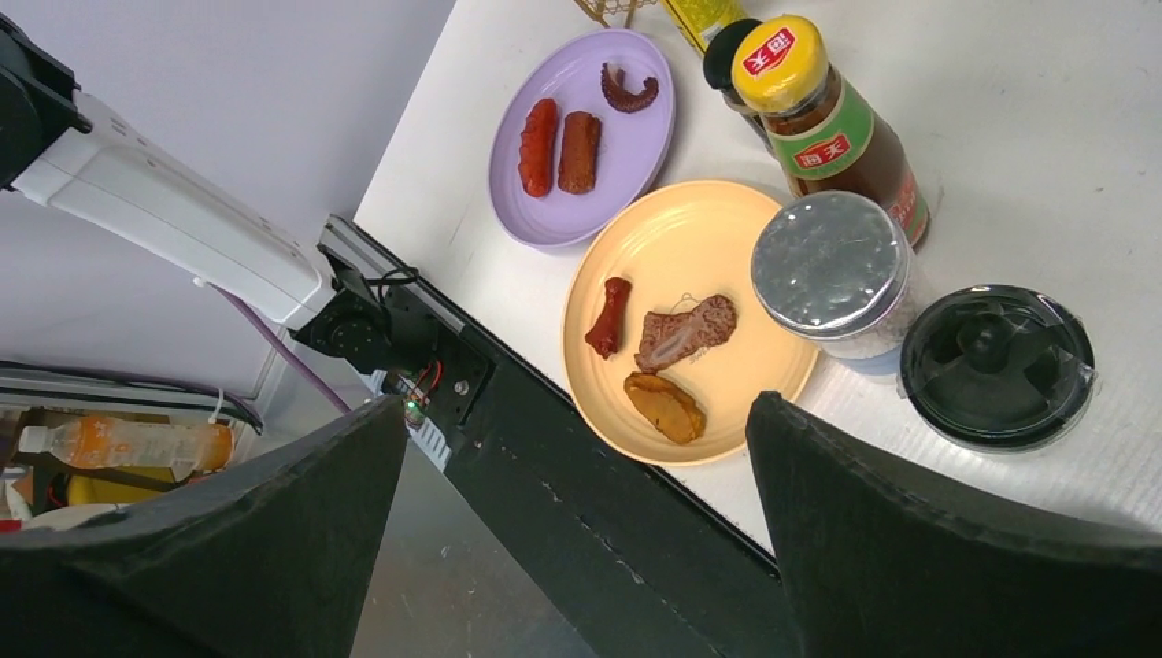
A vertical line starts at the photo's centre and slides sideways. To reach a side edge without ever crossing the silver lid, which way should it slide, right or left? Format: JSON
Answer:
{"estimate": "left"}
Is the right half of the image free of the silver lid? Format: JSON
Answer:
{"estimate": "no"}
